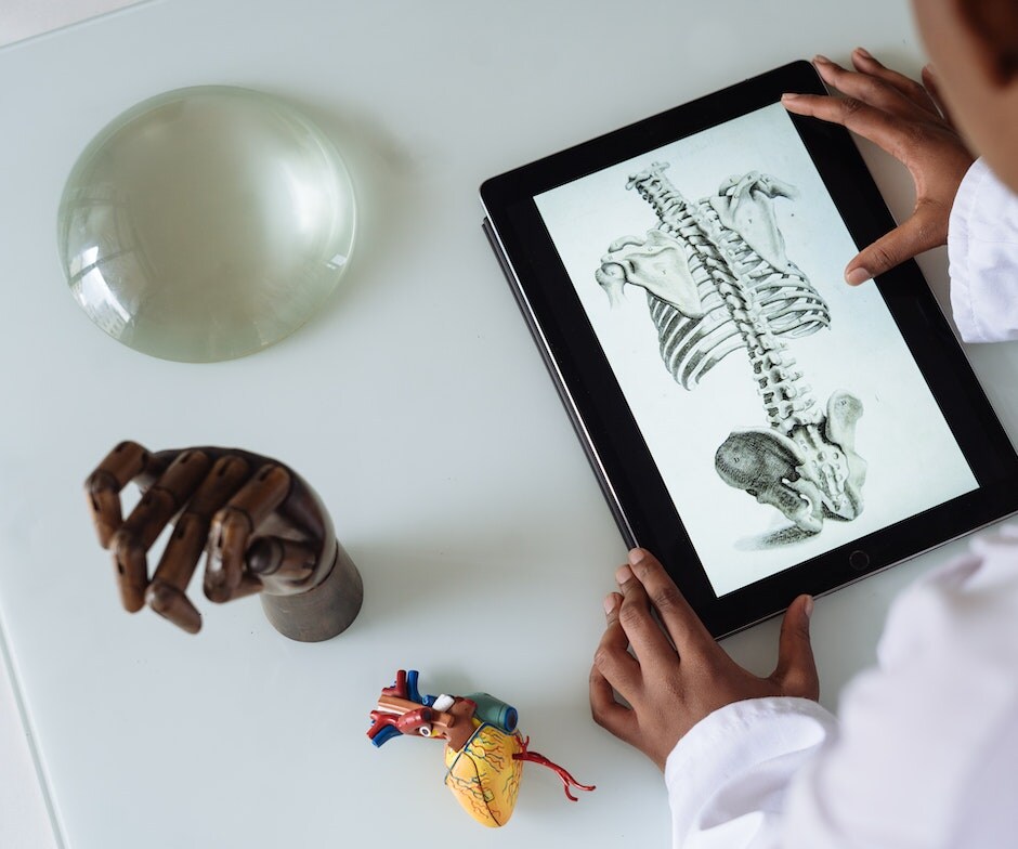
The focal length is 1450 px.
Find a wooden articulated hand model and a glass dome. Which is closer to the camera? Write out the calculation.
Wooden articulated hand model: at (230, 533), depth ≈ 69.5 cm
Glass dome: at (205, 223), depth ≈ 86.9 cm
Comparison: 69.5 < 86.9
Answer: wooden articulated hand model
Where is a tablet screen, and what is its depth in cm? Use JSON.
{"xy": [751, 347], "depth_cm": 89.6}
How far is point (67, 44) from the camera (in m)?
0.93
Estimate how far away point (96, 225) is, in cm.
86.6
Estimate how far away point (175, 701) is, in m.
0.86
